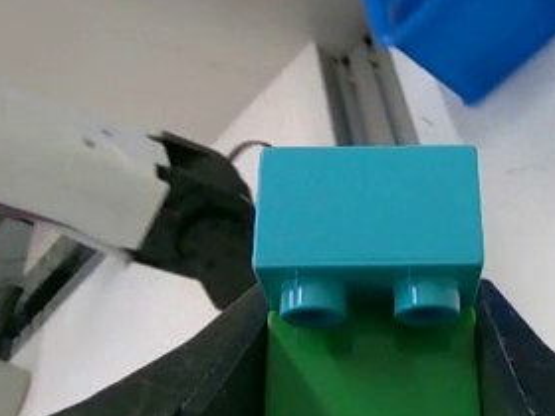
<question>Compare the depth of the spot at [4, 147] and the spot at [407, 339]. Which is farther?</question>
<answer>spot at [4, 147]</answer>
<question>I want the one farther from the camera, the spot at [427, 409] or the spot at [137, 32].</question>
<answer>spot at [137, 32]</answer>
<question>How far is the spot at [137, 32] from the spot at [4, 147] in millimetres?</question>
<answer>326</answer>
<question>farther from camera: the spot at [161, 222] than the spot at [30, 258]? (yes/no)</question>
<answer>No</answer>
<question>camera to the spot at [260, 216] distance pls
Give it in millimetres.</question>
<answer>110</answer>
